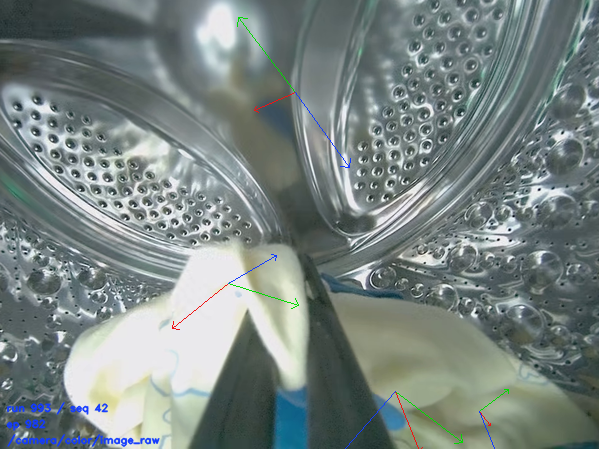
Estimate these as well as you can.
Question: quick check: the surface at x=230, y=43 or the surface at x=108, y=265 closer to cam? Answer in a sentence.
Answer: Depth-wise, of the surface at x=230, y=43 and the surface at x=108, y=265, the nearer is the surface at x=230, y=43.

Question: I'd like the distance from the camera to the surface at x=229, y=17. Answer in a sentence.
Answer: The camera is separated from the surface at x=229, y=17 by 0.214 m.

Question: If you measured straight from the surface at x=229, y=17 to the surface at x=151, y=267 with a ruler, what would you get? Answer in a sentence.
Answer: In the real scene, the surface at x=229, y=17 and the surface at x=151, y=267 are separated by 0.240 m, point to point.

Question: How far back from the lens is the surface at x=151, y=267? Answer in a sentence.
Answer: Judging by eye, the surface at x=151, y=267 is 0.311 m from the camera.

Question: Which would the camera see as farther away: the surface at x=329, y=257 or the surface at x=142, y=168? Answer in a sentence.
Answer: Given the surface at x=329, y=257 and the surface at x=142, y=168, the farther one from the lens is the surface at x=329, y=257.

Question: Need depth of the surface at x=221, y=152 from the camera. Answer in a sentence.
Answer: Relative to the camera, the surface at x=221, y=152 sits at a depth of 0.284 m.

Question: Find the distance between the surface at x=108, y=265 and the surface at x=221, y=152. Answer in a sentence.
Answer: Measured in 3D, the distance from the surface at x=108, y=265 to the surface at x=221, y=152 is 0.157 m.

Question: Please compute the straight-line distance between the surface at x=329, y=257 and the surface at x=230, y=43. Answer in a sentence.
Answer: Taking depth into account, the surface at x=329, y=257 and the surface at x=230, y=43 are 0.221 m apart.

